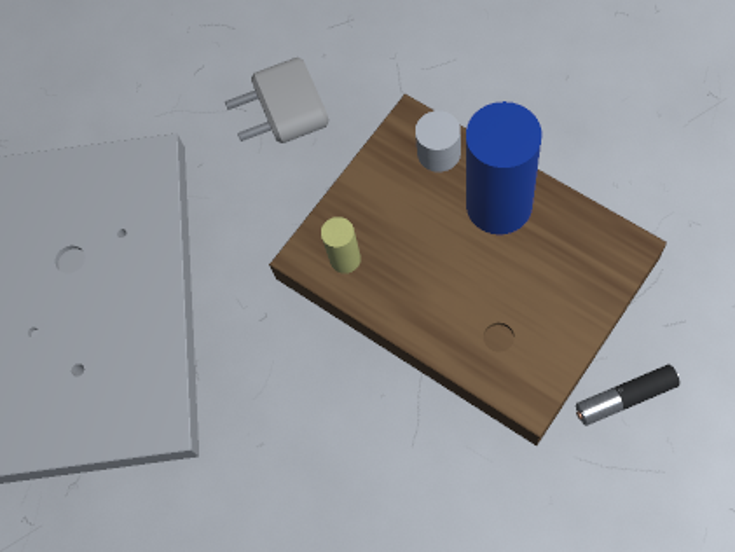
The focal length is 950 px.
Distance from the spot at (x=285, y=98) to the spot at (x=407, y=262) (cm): 10.5
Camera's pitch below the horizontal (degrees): 66
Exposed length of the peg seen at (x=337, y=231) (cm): 2.7
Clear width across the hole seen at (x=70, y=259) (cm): 1.4
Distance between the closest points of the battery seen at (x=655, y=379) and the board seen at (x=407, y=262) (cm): 0.4
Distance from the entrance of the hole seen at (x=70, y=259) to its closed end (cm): 0.3
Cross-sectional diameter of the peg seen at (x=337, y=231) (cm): 1.4
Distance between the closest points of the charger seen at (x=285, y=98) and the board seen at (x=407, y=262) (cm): 2.6
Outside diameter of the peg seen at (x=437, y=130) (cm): 2.0
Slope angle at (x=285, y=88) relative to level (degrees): 0
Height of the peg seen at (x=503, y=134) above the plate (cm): 5.8
